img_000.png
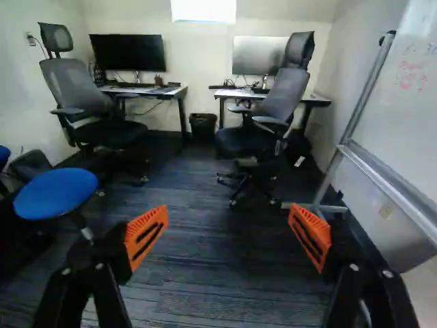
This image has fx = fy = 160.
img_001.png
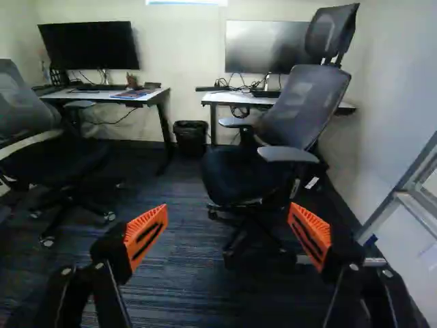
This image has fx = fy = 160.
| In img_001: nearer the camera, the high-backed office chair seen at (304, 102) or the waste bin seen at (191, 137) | the high-backed office chair |
